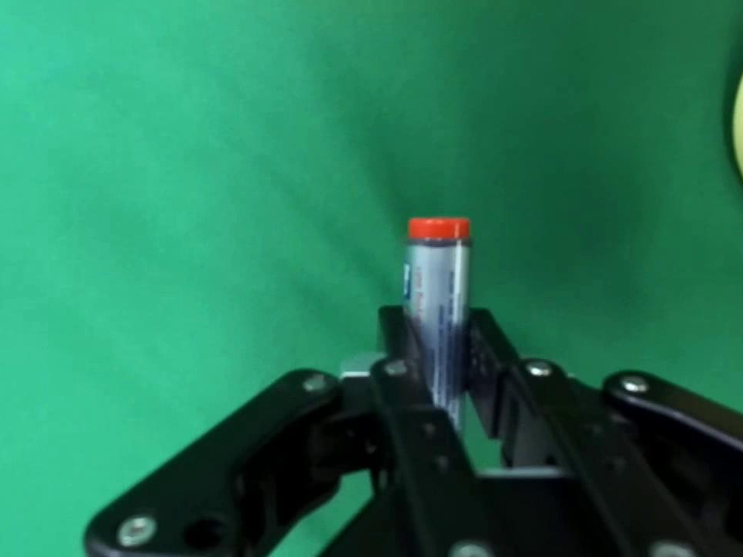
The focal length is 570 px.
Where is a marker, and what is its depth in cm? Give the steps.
Pixel: (437, 254)
Edges: (410, 322), (466, 324)
Size in the image = √((466 - 410)² + (324 - 322)²) = 56 px
Actual size ≈ 1.6 cm
Distance from the camera = focal length · actual size / size in the image = 570 · 1.6 / 56 = 16.3 cm
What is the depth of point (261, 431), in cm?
10.4
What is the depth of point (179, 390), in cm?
20.2
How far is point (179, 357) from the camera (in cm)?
20.0
